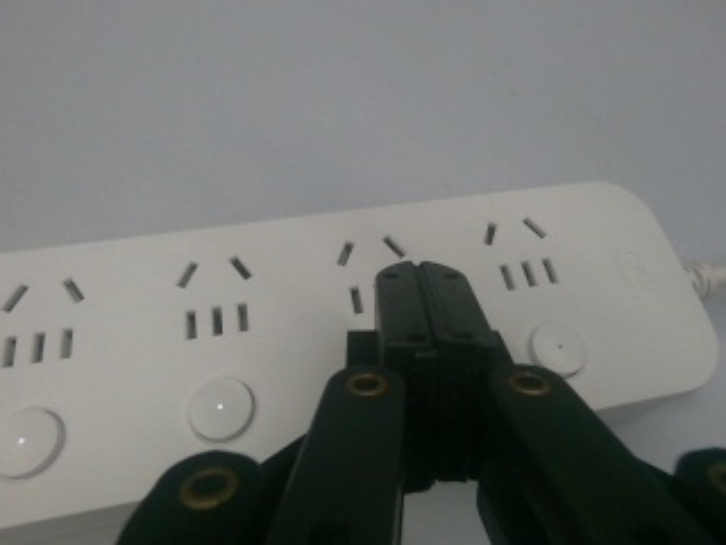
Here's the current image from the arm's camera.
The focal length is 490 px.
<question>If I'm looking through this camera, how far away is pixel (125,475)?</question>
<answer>10.6 centimeters</answer>
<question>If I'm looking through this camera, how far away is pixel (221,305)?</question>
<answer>12.5 centimeters</answer>
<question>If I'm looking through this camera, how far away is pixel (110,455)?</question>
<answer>10.7 centimeters</answer>
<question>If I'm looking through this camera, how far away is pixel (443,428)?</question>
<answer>7.5 centimeters</answer>
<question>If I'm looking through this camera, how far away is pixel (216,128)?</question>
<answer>19.3 centimeters</answer>
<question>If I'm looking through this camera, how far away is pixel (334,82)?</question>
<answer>20.9 centimeters</answer>
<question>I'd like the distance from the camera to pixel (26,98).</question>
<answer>19.3 centimeters</answer>
